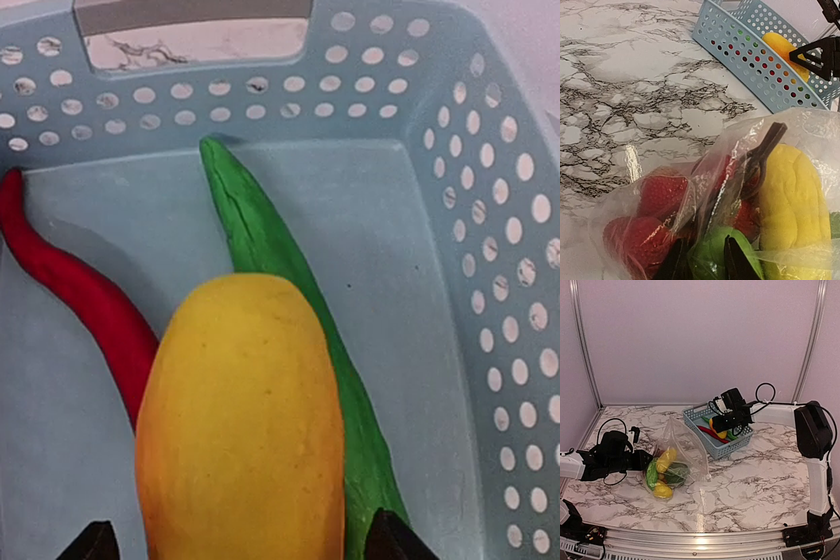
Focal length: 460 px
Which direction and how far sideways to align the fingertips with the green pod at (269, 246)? 1.1 centimetres to the right
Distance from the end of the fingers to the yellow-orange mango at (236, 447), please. ~2.3 centimetres
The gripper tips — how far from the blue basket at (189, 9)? ~15.5 centimetres
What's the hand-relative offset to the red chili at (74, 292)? 6.1 centimetres to the left; 1.9 centimetres up; 9.0 centimetres forward
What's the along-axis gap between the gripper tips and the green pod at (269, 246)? ~9.4 centimetres
